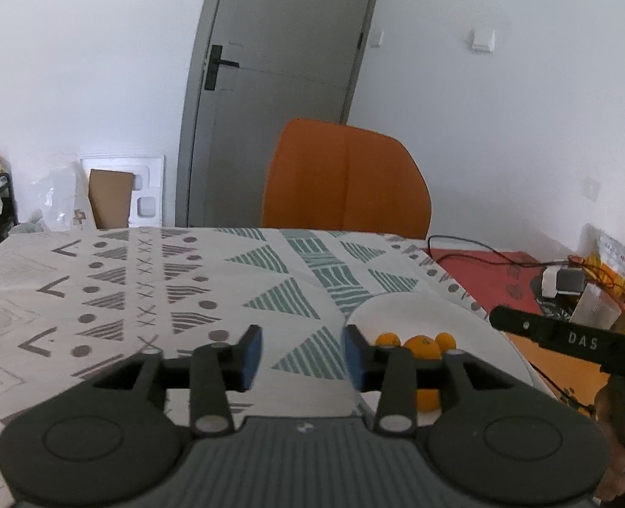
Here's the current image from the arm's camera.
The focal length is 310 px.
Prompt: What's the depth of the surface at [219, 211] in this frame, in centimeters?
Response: The depth is 168 centimetres.

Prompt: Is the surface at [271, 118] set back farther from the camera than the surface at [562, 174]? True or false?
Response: True

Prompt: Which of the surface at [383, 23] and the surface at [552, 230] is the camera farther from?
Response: The surface at [383, 23] is more distant.

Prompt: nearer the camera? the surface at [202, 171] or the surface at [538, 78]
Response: The surface at [538, 78] is closer to the camera.

